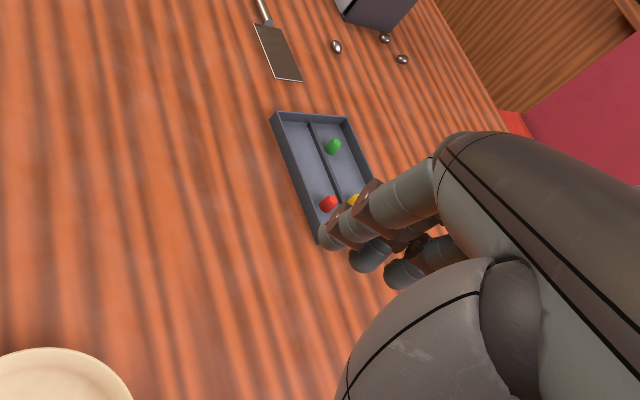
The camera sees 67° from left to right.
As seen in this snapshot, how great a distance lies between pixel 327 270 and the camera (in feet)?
1.892

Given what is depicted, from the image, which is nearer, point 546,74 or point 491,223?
point 491,223

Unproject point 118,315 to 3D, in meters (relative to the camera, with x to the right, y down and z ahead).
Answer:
(-0.176, 0.101, 0.419)

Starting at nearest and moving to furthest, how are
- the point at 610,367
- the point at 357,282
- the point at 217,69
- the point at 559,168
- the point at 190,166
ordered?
the point at 610,367, the point at 559,168, the point at 190,166, the point at 357,282, the point at 217,69

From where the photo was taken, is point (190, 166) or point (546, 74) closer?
point (190, 166)

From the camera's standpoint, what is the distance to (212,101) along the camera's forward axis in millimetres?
612

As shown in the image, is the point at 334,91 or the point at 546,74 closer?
the point at 334,91

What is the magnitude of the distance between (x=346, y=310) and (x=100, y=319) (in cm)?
26.8

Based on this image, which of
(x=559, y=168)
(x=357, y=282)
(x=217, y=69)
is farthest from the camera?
(x=217, y=69)

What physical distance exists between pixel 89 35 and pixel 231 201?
254 millimetres

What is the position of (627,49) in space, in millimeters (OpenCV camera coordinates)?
(947, -464, 1477)

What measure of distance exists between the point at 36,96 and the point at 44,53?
0.061m

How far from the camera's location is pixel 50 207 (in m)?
0.433

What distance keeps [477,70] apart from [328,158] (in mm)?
2352

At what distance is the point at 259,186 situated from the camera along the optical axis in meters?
0.584

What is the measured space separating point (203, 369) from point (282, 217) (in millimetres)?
205

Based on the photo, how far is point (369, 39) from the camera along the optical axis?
929mm

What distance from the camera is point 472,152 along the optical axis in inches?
4.78

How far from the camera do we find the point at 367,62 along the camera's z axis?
2.888ft

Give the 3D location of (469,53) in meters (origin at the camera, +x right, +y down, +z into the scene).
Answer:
(0.866, -0.849, 2.779)

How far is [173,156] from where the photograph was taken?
0.536 meters

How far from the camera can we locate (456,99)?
100.9 cm

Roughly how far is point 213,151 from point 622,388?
0.543m
